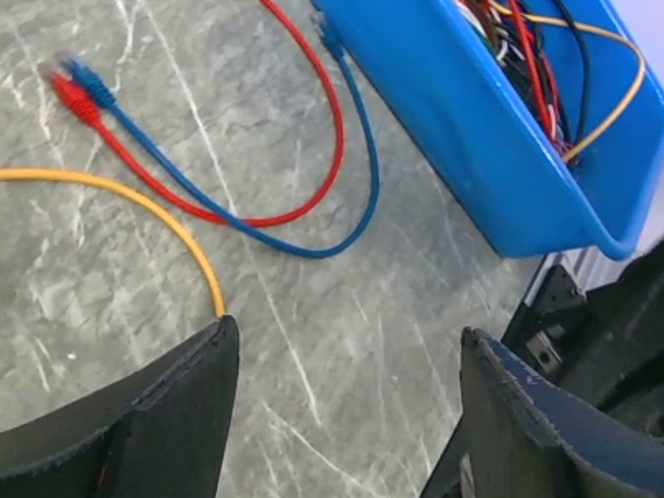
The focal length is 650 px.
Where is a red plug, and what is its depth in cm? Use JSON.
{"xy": [70, 93], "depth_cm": 39.8}
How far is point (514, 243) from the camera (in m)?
0.626
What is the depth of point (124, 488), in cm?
8.4
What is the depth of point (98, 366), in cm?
37.0
